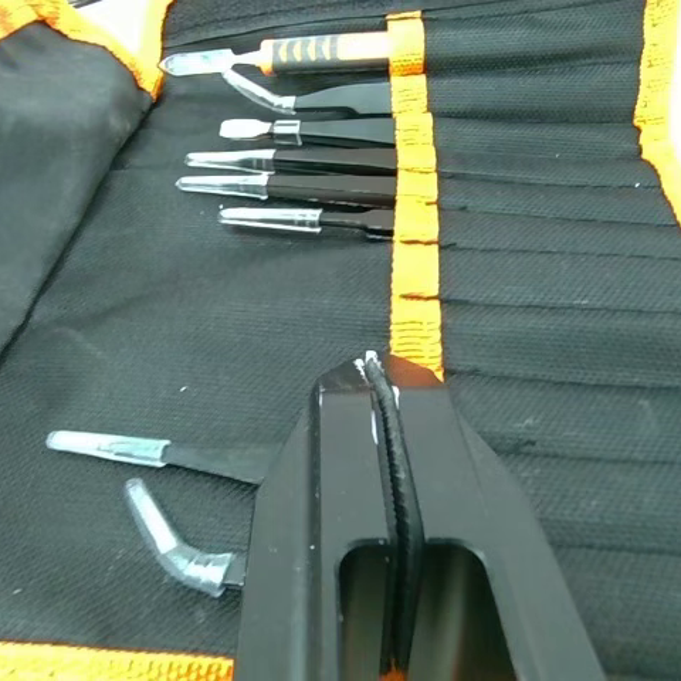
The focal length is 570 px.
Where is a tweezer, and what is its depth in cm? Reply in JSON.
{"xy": [318, 162], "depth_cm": 15.3}
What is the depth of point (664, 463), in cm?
9.5
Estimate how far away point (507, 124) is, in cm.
15.8
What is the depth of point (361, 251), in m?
0.131
